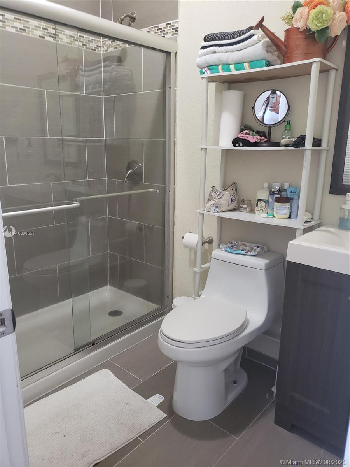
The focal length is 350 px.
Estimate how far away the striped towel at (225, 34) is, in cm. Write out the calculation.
Edges: (203, 38), (253, 30)
True size ≈ 24.1 cm
Size in the image = √((253 - 203)² + (38 - 30)²) = 51 px
Distance = focal length · true size / size in the image = 350 · 24.1 / 51 = 165.4 cm
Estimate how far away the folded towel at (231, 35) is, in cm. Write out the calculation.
Edges: (203, 38), (253, 30)
True size ≈ 24.0 cm
Size in the image = √((253 - 203)² + (38 - 30)²) = 51 px
Distance = focal length · true size / size in the image = 350 · 24.0 / 51 = 164.7 cm
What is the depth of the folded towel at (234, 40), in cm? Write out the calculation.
Edges: (202, 42), (257, 34)
True size ≈ 27.0 cm
Size in the image = √((257 - 202)² + (42 - 34)²) = 56 px
Distance = focal length · true size / size in the image = 350 · 27.0 / 56 = 168.8 cm
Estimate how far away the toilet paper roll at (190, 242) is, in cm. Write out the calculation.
Edges: (189, 232), (189, 249)
True size ≈ 10.9 cm
Size in the image = 249 - 232 = 17 px
Distance = focal length · true size / size in the image = 350 · 10.9 / 17 = 224.4 cm
